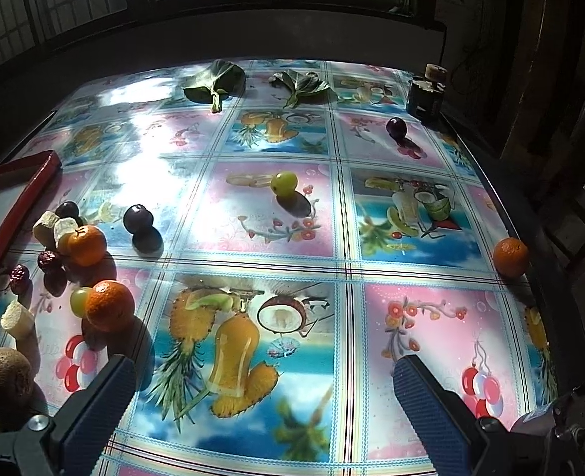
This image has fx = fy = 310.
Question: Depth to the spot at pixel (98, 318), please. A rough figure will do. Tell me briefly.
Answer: The spot at pixel (98, 318) sits 0.16 m from the camera.

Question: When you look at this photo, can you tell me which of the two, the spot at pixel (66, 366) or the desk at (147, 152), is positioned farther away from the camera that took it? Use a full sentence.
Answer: Checking the spot at pixel (66, 366) against the desk at (147, 152), the farther from the camera turns out to be the desk at (147, 152).

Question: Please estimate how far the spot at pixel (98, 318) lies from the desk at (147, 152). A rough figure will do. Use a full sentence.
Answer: The distance of the spot at pixel (98, 318) from the desk at (147, 152) is about 0.24 m.

